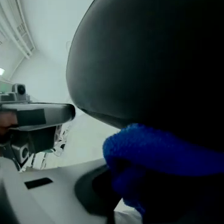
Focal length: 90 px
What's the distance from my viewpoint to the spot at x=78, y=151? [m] 1.46 meters
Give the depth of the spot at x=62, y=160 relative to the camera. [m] 1.78 meters
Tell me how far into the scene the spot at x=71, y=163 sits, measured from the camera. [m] 1.43 meters
